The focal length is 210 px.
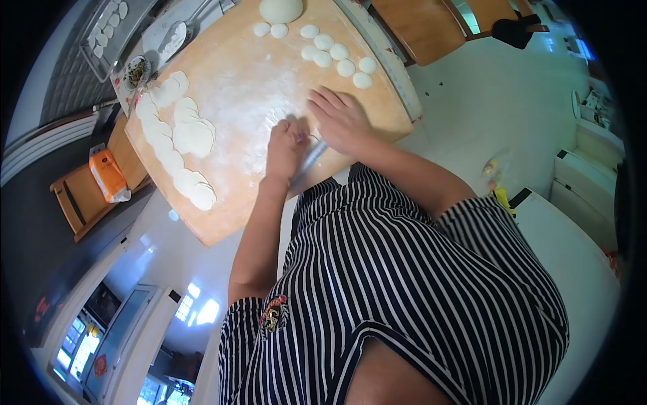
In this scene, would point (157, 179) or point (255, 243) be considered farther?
point (157, 179)

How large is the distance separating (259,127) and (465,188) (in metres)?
0.44

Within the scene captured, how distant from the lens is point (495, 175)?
1.18 meters

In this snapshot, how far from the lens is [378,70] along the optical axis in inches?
14.82

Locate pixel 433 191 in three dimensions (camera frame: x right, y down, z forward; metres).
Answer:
(0.184, -0.027, 0.283)

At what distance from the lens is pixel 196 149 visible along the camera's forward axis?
1.519 ft

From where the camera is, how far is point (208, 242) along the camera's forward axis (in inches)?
23.89

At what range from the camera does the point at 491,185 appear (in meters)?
1.29

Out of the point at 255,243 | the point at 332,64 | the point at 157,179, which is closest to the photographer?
the point at 255,243

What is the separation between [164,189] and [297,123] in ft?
1.54

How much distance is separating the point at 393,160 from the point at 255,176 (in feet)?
1.08

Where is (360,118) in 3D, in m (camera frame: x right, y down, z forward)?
(0.093, -0.186, 0.389)

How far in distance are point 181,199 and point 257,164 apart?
0.27 metres

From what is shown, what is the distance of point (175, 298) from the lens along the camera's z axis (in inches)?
76.05

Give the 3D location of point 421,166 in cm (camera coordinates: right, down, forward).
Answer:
(17.8, -7.1, 30.8)

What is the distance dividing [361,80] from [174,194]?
1.952 ft

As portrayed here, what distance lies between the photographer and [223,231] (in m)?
0.58

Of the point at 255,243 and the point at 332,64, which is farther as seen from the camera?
the point at 332,64

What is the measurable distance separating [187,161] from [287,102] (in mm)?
314

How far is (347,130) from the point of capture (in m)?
0.39

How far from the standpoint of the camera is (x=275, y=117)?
432 millimetres

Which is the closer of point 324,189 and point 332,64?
point 332,64

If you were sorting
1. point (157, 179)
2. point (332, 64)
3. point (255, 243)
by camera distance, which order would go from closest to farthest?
1. point (255, 243)
2. point (332, 64)
3. point (157, 179)
